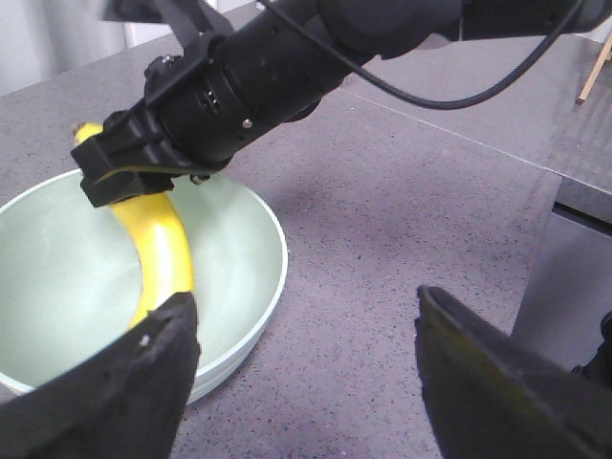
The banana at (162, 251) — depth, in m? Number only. 0.334
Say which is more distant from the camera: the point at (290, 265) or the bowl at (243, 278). point at (290, 265)
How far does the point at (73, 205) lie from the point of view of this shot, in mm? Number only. 361
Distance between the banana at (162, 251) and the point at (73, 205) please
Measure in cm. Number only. 8.6
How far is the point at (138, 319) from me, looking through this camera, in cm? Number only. 31.8
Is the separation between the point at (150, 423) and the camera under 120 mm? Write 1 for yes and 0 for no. 1
